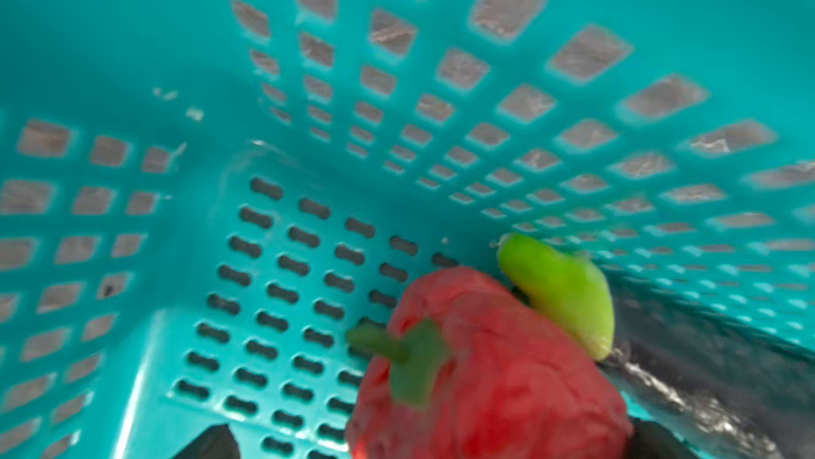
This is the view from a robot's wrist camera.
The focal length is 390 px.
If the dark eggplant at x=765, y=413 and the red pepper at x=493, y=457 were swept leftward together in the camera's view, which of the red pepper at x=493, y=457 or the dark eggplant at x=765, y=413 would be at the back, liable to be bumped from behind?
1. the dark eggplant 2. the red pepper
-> 1. the dark eggplant
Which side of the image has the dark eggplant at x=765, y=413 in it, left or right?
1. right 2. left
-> 1. right
